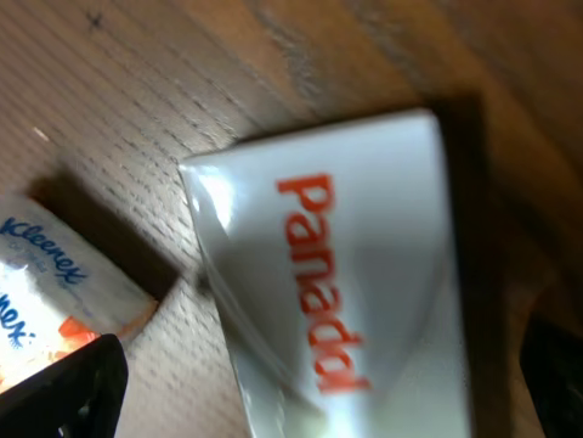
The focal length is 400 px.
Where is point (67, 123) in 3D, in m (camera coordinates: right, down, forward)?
(-0.061, -0.026, 0.110)

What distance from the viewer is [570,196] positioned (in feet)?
0.28

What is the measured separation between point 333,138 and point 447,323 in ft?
0.14

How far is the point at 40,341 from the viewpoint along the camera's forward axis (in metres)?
0.10

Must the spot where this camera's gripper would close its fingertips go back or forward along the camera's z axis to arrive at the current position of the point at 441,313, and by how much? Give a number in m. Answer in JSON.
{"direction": "back", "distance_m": 0.019}

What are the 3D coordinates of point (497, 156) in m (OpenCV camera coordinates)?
(0.046, -0.014, 0.085)

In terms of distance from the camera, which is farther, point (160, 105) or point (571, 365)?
point (160, 105)

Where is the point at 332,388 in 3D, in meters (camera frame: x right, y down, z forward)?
(0.009, 0.036, 0.083)

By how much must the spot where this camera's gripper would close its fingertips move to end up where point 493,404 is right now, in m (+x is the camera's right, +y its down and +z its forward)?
(0.049, 0.015, 0.007)

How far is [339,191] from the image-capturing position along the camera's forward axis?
7.2cm

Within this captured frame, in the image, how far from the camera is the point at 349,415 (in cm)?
8.3

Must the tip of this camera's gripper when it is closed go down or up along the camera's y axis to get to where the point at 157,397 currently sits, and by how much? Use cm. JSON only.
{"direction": "down", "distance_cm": 2.3}

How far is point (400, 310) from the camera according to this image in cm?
7.6

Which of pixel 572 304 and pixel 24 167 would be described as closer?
pixel 572 304

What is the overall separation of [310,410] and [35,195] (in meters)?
0.10

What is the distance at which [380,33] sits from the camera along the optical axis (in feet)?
0.28

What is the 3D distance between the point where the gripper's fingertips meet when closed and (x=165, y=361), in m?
0.05

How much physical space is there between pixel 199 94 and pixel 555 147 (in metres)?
0.08

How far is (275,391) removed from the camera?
0.09 meters

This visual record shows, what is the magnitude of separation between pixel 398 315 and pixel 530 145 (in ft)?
0.16

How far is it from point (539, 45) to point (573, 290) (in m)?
0.06

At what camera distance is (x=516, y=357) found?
9.3 cm

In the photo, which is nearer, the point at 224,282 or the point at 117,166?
the point at 224,282

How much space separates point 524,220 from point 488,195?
0.40 inches

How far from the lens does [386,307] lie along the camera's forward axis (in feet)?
0.25
